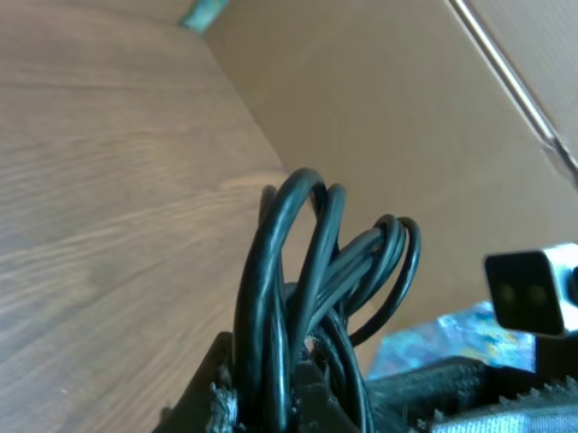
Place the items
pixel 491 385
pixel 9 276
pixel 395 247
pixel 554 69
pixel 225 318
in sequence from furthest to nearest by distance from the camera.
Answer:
pixel 554 69, pixel 225 318, pixel 9 276, pixel 491 385, pixel 395 247

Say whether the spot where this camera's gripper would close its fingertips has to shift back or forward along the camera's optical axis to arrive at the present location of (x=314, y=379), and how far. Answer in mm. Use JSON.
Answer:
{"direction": "back", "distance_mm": 23}

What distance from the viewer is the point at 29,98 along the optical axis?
1.532ft

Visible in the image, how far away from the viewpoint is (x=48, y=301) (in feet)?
1.22

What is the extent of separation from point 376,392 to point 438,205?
0.64m

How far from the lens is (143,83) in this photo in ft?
2.13

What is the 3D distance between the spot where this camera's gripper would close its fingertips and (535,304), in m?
0.16

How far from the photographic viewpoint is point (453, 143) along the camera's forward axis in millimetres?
720

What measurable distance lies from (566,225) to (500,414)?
66.6cm

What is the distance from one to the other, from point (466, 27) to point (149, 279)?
0.64m

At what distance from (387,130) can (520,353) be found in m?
0.50

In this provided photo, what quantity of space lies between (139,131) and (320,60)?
15.69 inches

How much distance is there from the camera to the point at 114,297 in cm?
42.7

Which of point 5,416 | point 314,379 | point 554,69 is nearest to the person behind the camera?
point 314,379

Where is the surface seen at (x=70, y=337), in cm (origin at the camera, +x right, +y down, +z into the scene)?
(-21.6, 11.9, 37.3)

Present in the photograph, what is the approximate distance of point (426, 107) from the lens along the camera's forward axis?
0.72m

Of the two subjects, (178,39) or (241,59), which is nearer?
(178,39)

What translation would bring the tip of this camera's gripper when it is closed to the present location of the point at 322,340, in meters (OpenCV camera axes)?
(0.016, 0.006, 0.030)

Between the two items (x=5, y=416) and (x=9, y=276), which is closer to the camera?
(x=5, y=416)

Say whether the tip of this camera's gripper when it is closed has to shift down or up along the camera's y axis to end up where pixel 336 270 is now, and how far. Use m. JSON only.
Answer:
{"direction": "up", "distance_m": 0.018}

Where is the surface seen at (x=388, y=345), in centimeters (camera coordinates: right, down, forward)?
(22.2, 29.1, 88.9)

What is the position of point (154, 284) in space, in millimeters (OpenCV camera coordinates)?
(-166, 84, 475)

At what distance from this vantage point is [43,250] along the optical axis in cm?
39.3

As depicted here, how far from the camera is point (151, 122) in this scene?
0.61 metres

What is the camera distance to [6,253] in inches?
14.34

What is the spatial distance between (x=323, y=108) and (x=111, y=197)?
0.48 m

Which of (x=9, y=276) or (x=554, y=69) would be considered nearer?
(x=9, y=276)
